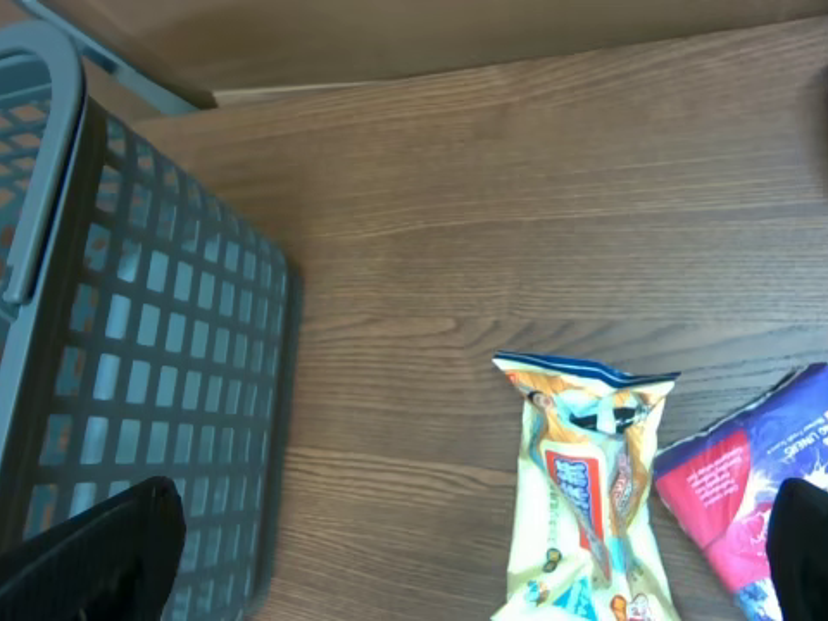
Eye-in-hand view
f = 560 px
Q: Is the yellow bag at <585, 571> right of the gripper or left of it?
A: right
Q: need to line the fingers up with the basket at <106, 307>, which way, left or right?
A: left
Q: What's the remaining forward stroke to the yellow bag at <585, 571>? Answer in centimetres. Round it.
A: 20 cm
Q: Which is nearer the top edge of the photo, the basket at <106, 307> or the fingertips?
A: the basket at <106, 307>
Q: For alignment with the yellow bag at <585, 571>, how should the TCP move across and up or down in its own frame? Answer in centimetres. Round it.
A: 8 cm right, 26 cm down
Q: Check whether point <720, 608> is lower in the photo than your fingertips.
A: yes
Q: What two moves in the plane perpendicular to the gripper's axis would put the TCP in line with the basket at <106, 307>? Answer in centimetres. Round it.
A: 21 cm left, 7 cm down
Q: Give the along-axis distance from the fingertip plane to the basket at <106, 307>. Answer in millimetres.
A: 221 mm
